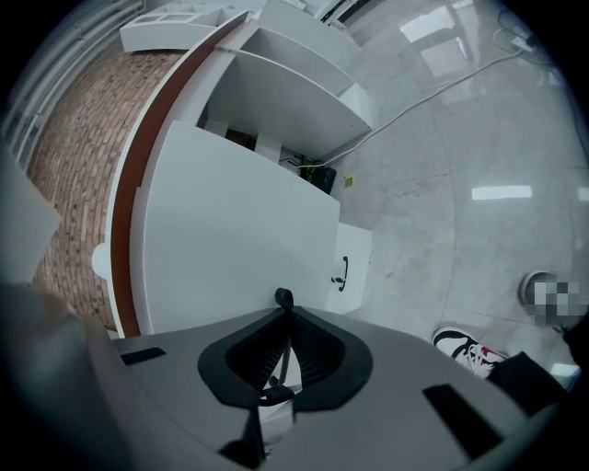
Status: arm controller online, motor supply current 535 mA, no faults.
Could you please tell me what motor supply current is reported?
535 mA

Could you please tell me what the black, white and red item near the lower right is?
It is a sneaker.

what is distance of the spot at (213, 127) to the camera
Approx. 22.6 in.

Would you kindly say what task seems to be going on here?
Possibly opening or closing a drawer

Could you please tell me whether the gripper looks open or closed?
It looks closed

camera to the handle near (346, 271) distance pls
Approx. 17.3 in.

